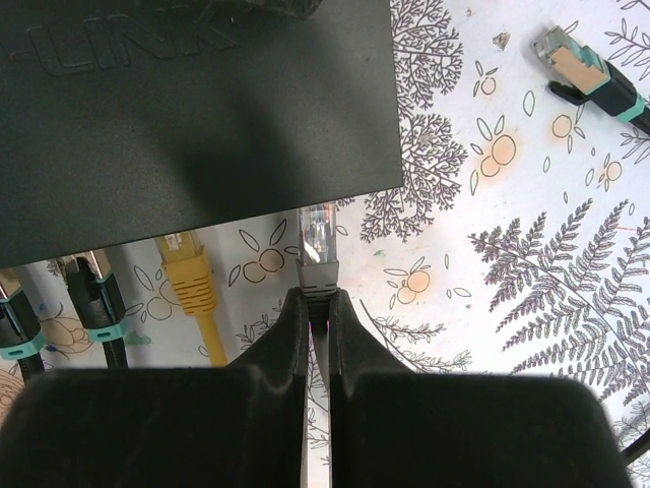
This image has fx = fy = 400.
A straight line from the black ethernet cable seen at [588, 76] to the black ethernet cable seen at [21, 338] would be 20.5 centimetres long.
